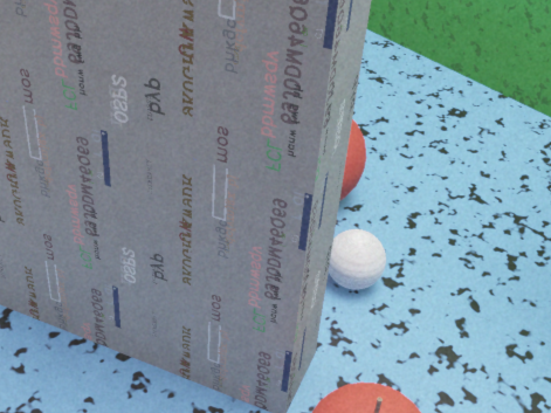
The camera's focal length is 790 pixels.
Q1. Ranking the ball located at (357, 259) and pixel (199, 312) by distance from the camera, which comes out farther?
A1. ball located at (357, 259)

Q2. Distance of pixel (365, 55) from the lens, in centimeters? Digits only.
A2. 79.3

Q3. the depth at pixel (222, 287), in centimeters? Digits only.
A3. 40.6

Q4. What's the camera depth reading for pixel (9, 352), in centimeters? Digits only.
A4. 47.0

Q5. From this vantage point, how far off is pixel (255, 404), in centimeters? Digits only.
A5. 45.2

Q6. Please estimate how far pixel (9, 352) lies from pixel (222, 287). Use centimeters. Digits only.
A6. 15.4

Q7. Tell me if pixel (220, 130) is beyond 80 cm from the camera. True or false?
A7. false

